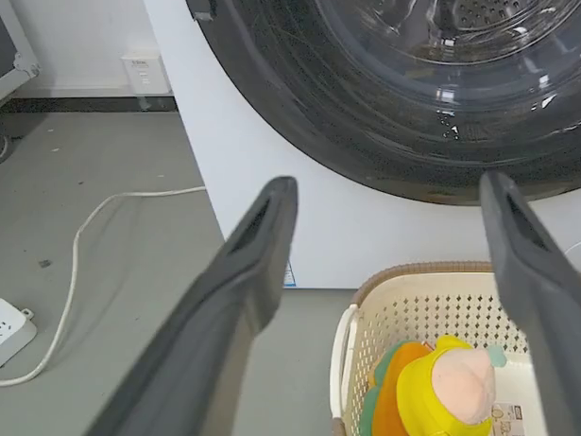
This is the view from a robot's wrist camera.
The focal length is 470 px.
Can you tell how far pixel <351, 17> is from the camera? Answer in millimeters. 422 millimeters, roughly.
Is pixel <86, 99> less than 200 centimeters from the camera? Yes
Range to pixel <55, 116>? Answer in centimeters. Approximately 132.2 centimeters.
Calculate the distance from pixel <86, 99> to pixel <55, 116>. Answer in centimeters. Straight line: 10.8 centimeters.
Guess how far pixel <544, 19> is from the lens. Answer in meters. Approximately 0.388 meters.
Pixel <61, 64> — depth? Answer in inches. Around 47.9 inches.
